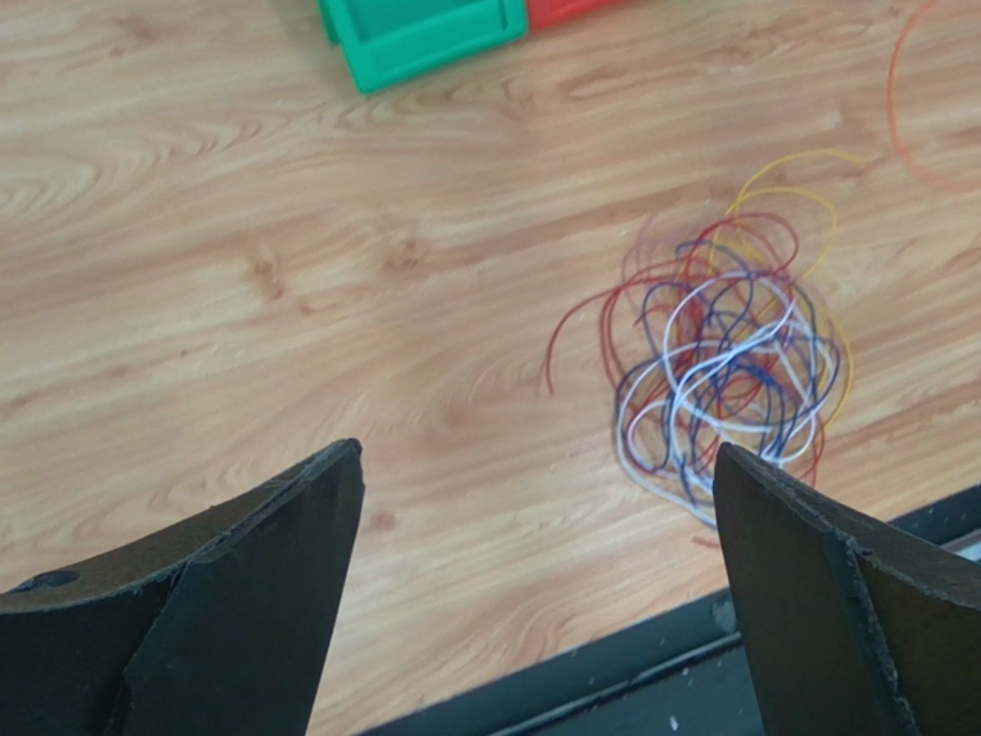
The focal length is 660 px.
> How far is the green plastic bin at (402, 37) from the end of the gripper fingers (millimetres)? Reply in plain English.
It measures 348 mm.
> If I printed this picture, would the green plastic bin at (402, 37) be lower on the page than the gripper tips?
No.
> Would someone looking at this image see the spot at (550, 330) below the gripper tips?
No.
